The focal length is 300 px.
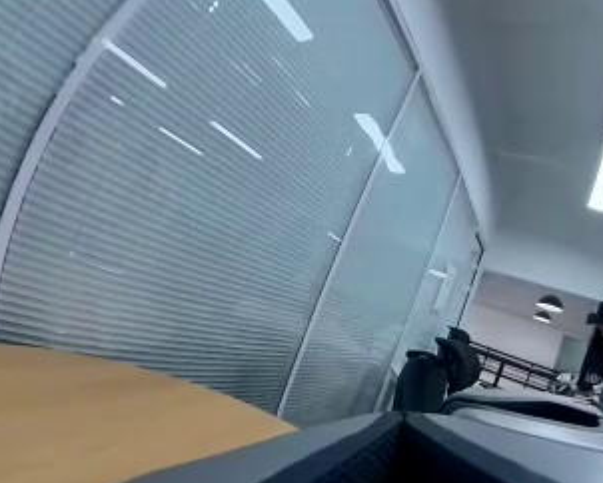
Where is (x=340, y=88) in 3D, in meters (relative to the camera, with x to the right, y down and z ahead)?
(0.128, -0.614, 1.163)

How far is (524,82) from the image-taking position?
2098 mm

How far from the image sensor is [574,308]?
3080 millimetres

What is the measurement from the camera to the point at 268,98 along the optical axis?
3.197 feet

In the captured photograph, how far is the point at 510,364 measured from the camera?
10.077ft

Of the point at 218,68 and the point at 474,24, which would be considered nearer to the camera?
the point at 218,68

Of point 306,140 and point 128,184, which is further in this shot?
point 306,140

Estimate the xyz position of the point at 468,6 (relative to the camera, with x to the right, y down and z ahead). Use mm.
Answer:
(1039, -1737, 1660)

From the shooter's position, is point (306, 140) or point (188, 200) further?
point (306, 140)

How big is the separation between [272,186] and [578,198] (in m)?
3.964

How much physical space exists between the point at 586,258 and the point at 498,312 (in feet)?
5.119

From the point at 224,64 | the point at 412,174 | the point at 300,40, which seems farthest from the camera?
the point at 412,174

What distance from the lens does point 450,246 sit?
245.4cm

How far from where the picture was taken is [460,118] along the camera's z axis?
1.920 meters

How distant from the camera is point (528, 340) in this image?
11.305 ft

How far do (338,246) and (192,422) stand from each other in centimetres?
94.2

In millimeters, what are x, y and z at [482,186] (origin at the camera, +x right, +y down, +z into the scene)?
(1781, -603, 2663)

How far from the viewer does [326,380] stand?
5.027 feet

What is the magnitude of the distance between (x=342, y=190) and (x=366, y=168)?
19.0 cm

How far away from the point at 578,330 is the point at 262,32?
17.163 feet

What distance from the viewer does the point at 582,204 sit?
2803mm

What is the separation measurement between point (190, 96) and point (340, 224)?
79.4 centimetres

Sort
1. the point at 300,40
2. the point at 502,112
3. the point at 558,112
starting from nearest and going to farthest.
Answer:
the point at 300,40 < the point at 558,112 < the point at 502,112
